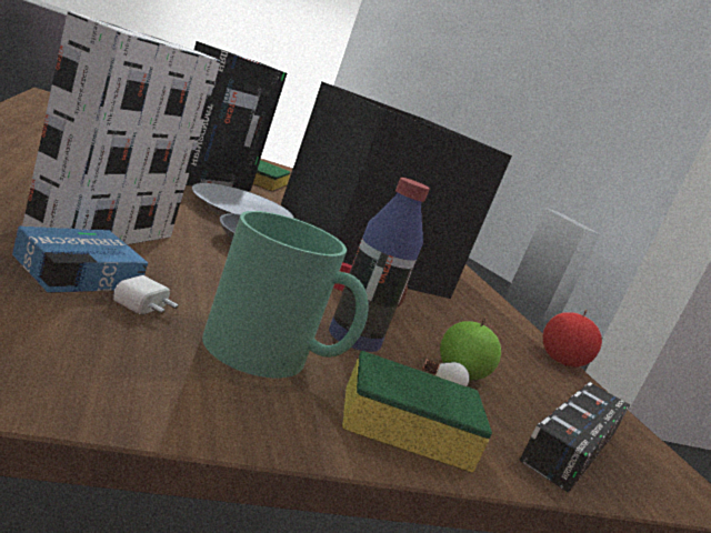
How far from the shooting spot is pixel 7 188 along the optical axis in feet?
2.273

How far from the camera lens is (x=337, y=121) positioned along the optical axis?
0.911 metres

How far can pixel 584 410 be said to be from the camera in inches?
22.71

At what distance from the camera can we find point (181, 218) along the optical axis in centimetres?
81.4

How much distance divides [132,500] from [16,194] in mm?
769

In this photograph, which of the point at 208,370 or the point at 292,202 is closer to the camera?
the point at 208,370

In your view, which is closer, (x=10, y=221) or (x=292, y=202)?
(x=10, y=221)

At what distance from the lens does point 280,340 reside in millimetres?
492

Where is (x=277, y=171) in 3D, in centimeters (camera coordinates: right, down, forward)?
(-15.2, -18.4, 120.2)

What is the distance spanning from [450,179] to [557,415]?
0.382m

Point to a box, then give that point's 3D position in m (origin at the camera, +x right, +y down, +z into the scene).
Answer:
(236, 120), at (-0.191, -0.234, 0.996)

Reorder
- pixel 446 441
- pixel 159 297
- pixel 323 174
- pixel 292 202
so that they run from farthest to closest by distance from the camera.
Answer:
pixel 292 202 → pixel 323 174 → pixel 159 297 → pixel 446 441

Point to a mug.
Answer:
(278,297)

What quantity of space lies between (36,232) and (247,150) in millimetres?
542

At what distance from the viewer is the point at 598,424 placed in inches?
21.87

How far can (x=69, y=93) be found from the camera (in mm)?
558

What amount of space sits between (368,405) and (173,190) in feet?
1.213

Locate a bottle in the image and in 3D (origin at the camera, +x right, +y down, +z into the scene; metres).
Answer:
(383, 265), at (0.027, -0.001, 0.591)

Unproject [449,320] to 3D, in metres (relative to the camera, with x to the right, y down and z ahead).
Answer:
(0.122, 0.070, 0.808)

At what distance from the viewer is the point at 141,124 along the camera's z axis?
602 mm

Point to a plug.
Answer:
(142, 295)
